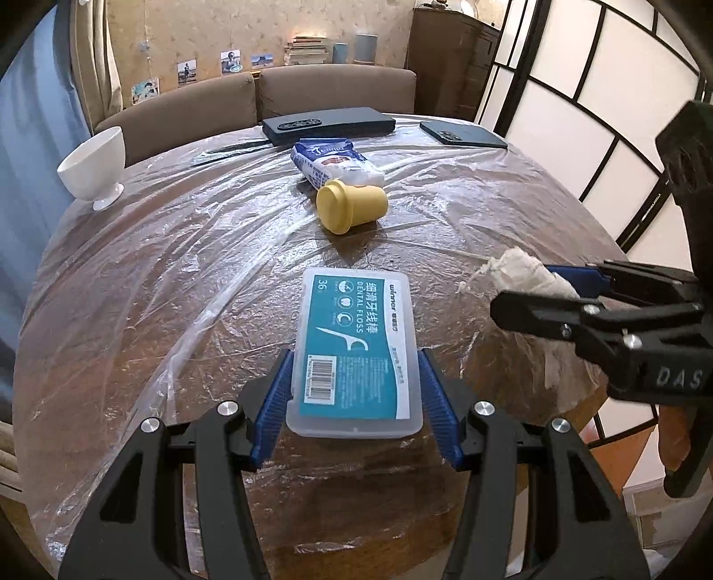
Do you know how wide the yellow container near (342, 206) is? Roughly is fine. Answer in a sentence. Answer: A gripper closing on the yellow container near (342, 206) needs an opening of about 3 cm.
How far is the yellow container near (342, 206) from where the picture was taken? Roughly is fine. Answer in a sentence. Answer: Along the camera's viewing axis, the yellow container near (342, 206) is 15 cm out.
